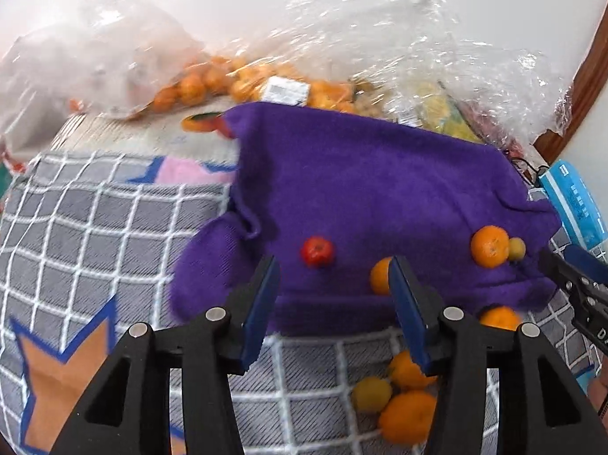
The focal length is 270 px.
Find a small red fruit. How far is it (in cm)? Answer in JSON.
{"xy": [317, 251], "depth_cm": 19.1}
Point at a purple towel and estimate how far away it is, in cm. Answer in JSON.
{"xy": [379, 187], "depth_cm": 27.4}
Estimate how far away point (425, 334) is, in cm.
7.0
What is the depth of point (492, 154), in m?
0.331
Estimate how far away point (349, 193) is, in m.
0.258
